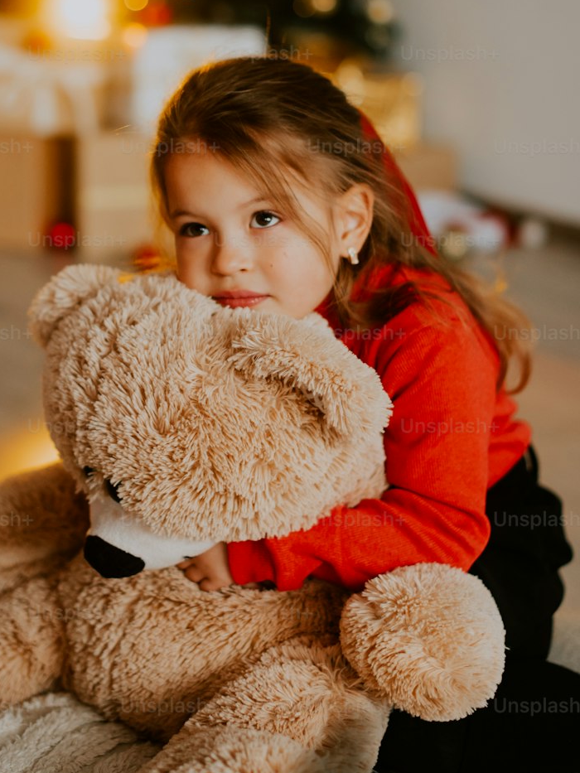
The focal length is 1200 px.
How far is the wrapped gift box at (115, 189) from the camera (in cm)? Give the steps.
Edge pixels: (111, 131), (117, 264)
Real span ~ 31.0 cm
Span in pixels = sqrt((117 - 111)**2 + (264 - 131)**2) = 133 px
Distance = focal length * real span / span in pixels = 1200 * 31.0 / 133 = 279.7 cm
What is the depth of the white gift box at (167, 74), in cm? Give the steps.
Edge pixels: (130, 126), (261, 31)
Real span ~ 37.9 cm
Span in pixels = sqrt((261 - 130)**2 + (126 - 31)**2) = 162 px
Distance = focal length * real span / span in pixels = 1200 * 37.9 / 162 = 280.7 cm
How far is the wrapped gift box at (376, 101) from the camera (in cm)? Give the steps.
Edge pixels: (344, 62), (413, 146)
Real span ~ 28.2 cm
Span in pixels = sqrt((413 - 344)**2 + (146 - 62)**2) = 109 px
Distance = focal length * real span / span in pixels = 1200 * 28.2 / 109 = 310.5 cm
